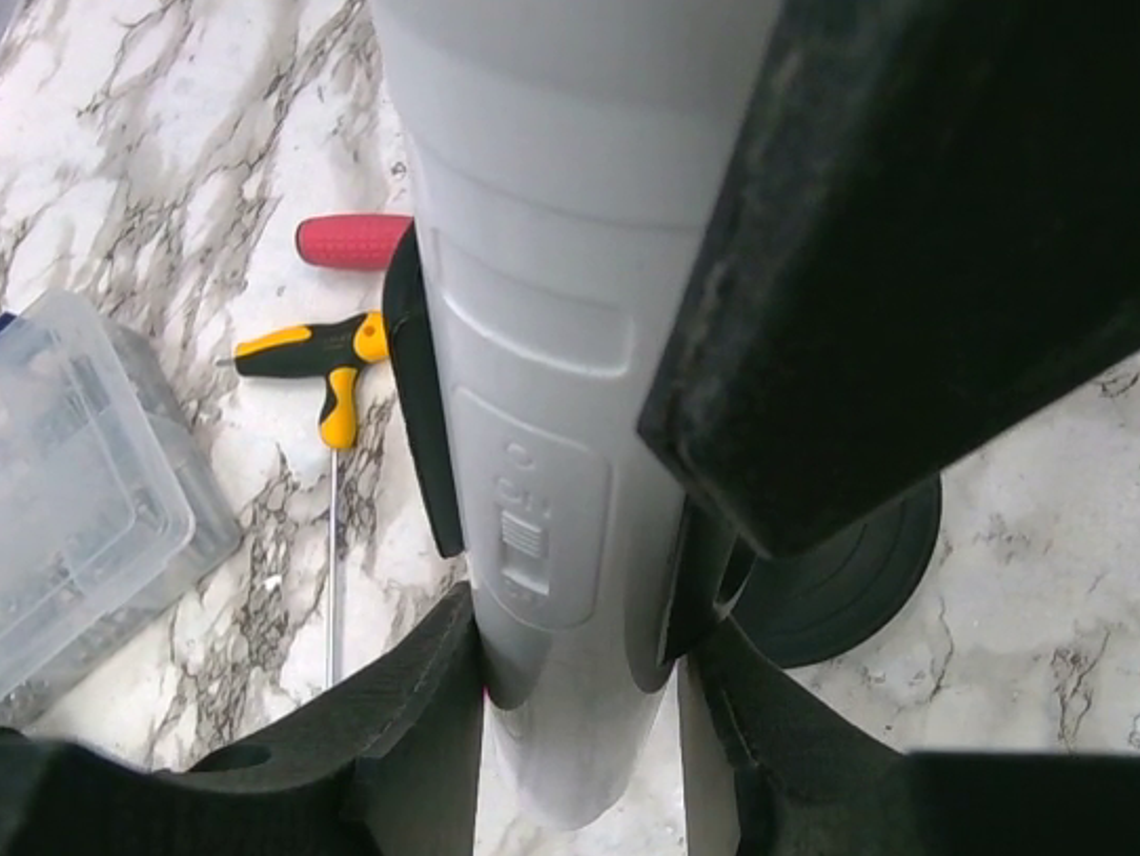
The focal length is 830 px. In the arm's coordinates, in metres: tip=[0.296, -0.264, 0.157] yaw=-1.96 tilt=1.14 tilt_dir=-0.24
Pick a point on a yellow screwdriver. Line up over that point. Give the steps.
Yellow screwdriver: at (333, 352)
Where the gripper would land: (585, 604)
Error right in the picture ~ -0.155 m
Error up in the picture ~ 0.121 m
Picture right, in the arm's axes = (cos(yaw), sin(yaw)) = (cos(-1.96), sin(-1.96)) = (-0.379, -0.925)
Picture up, in the arm's axes = (-sin(yaw), cos(yaw)) = (0.925, -0.379)
Move = error right * picture right + error up * picture up = -0.155 * (-0.379, -0.925) + 0.121 * (0.925, -0.379) = (0.171, 0.098) m
New position = tip + move = (0.296, -0.264) + (0.171, 0.098) = (0.467, -0.166) m
Distance to move = sqrt(0.171**2 + 0.098**2) = 0.197 m
Lined up to begin with (within 0.02 m)? 0.197 >= 0.02, so no
